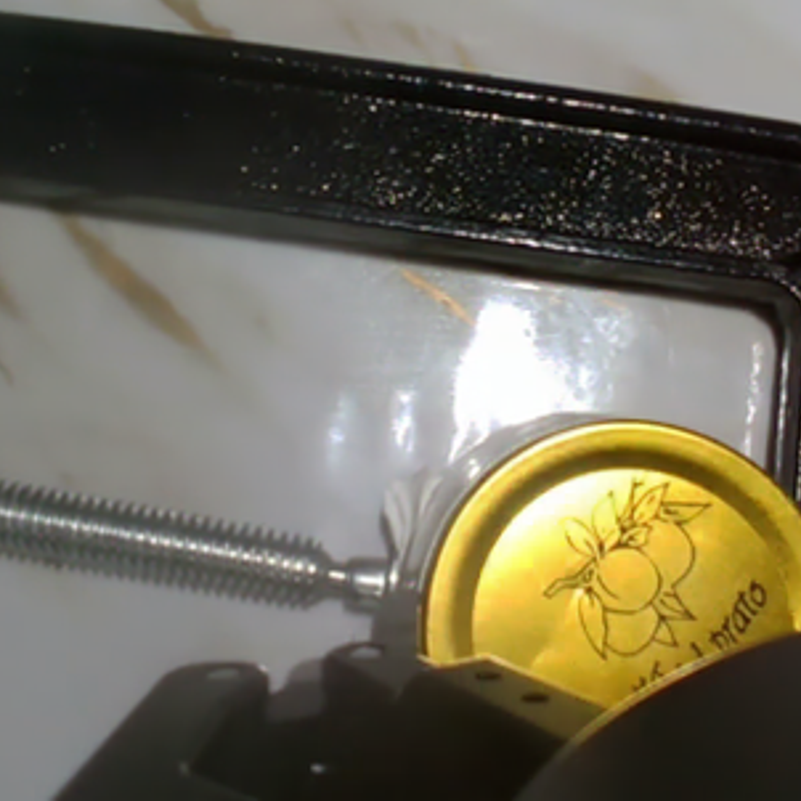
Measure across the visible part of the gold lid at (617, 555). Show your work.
Real size ≈ 6.4 cm
Opposite edges: (423, 628), (783, 494)
Size in the image = √((783 − 423)² + (628 − 494)²) = 384 px
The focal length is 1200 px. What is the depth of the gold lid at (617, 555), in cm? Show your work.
Distance from the camera = focal length × real size / size in the image = 1200 × 6.4 / 384 = 20.0 cm
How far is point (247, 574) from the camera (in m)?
0.28
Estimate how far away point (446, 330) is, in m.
0.30
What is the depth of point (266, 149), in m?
0.30
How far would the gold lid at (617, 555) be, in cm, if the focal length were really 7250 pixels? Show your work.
Distance from the camera = focal length × real size / size in the image = 7250 × 6.4 / 384 = 120.8 cm
